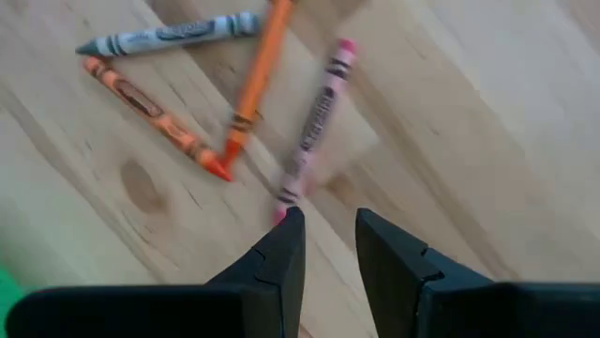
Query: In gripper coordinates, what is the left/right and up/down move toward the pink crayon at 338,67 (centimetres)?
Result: 0.4 cm to the right, 5.1 cm up
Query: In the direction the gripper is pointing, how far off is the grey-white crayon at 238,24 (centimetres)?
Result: Approximately 5.1 cm
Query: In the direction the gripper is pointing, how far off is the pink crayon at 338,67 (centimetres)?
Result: Approximately 4.5 cm
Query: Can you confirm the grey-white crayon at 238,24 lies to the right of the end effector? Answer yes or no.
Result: No
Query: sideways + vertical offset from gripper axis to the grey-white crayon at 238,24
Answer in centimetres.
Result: 4.0 cm to the left, 6.8 cm up
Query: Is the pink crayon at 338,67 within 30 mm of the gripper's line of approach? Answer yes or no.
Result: No
